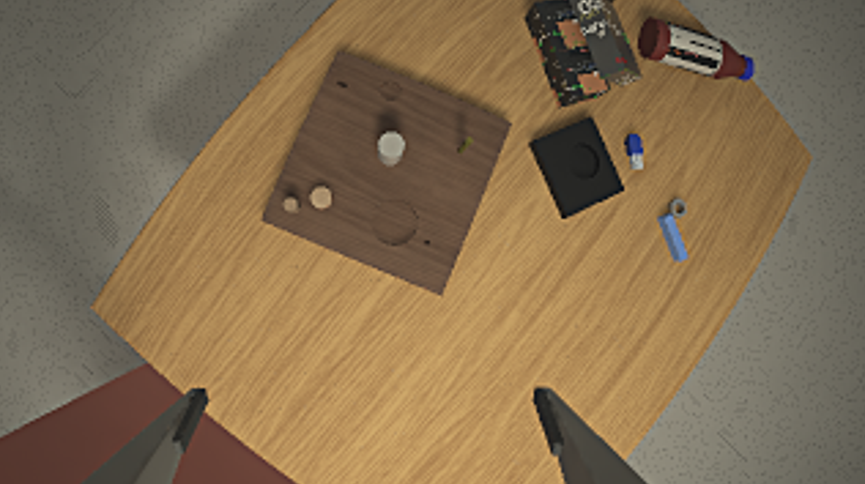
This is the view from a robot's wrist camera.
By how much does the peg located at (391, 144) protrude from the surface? 1.6 inches.
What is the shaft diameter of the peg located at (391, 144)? 0.9 inches.
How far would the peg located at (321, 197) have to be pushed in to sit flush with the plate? 0.4 inches.
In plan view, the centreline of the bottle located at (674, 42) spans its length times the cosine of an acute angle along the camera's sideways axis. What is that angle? 5 deg.
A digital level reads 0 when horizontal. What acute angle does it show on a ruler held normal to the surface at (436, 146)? 90 deg.
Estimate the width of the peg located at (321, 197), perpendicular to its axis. 0.8 inches.
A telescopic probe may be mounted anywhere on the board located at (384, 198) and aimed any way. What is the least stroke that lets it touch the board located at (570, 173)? 1.0 inches.
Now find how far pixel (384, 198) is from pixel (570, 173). 7.2 inches.
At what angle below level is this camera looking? 83 deg.
